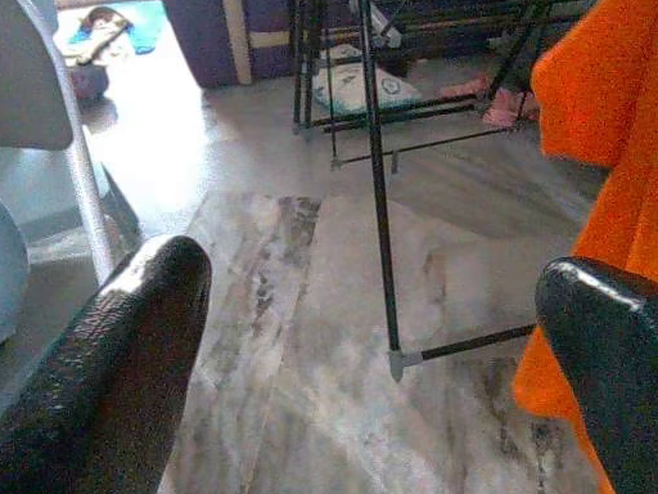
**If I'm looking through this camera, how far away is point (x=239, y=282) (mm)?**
1061 mm.

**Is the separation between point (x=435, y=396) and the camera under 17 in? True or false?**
False.

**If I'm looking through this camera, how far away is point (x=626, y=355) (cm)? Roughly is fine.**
7 cm.

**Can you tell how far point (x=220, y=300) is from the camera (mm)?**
1031 mm.

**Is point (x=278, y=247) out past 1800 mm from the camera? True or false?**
False.

